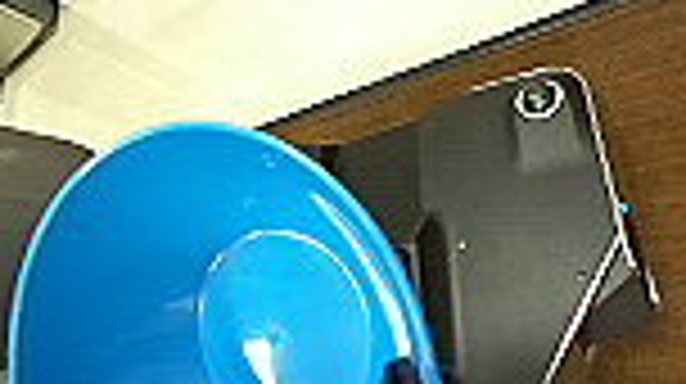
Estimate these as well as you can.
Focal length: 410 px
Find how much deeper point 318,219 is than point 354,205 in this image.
around 24 millimetres
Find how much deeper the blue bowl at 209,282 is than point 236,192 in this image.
around 29 millimetres
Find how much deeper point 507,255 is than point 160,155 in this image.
around 317 millimetres
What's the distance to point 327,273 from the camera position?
around 182 millimetres
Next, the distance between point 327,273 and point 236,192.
around 55 millimetres
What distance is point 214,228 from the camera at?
around 203 millimetres
